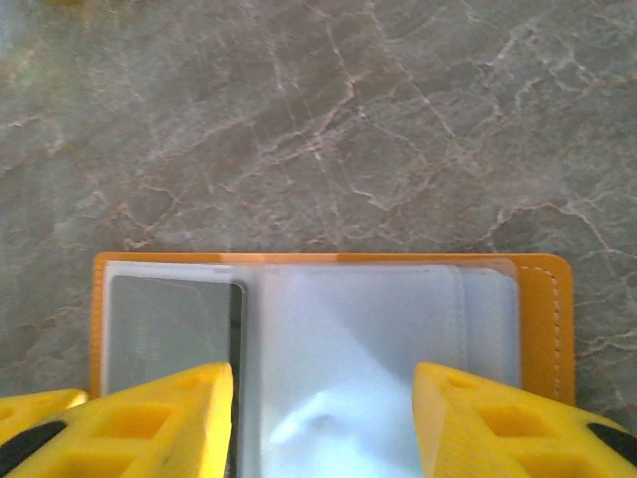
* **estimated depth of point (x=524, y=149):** 10.0 centimeters
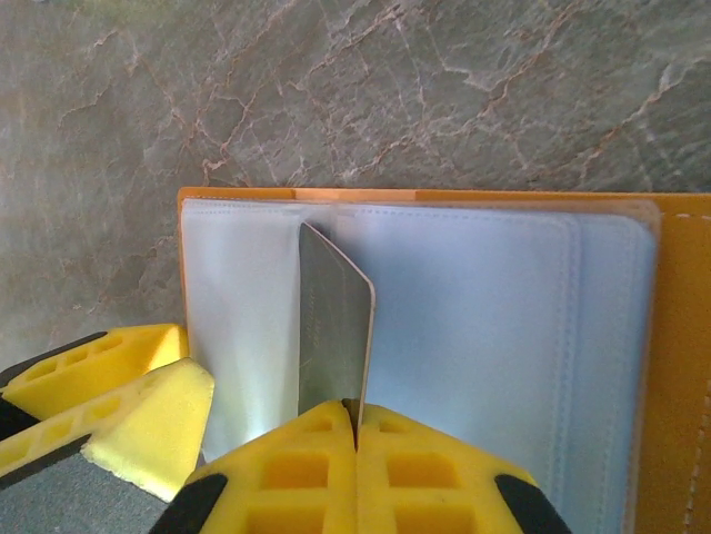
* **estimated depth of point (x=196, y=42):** 15.0 centimeters
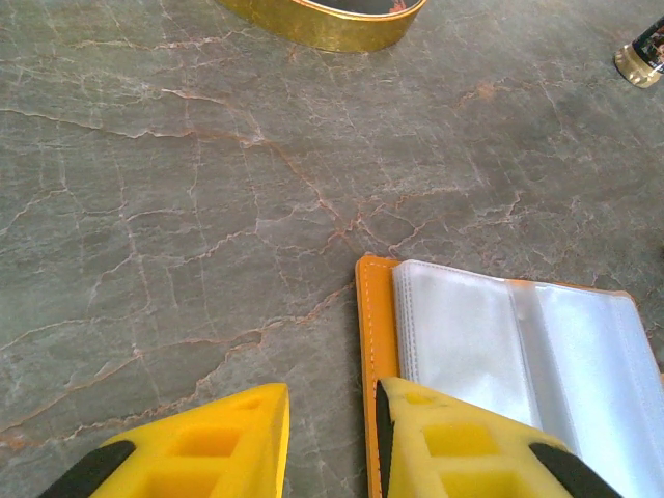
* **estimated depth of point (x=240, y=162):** 15.8 centimeters
